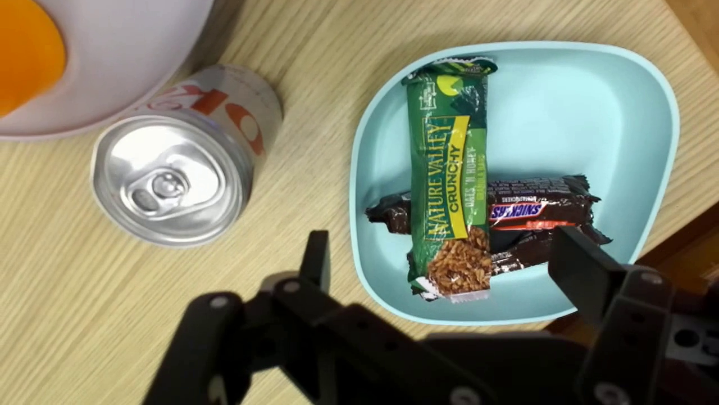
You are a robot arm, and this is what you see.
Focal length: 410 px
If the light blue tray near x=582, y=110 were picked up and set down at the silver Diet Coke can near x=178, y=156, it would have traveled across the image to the left.
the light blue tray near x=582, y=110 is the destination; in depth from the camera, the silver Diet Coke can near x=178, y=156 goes farther
